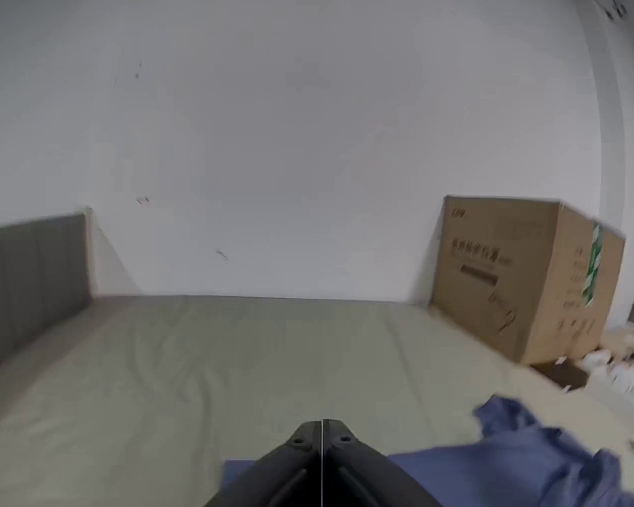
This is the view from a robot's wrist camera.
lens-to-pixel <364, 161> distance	1.121m
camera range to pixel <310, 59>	1.021m
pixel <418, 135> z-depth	1.136m
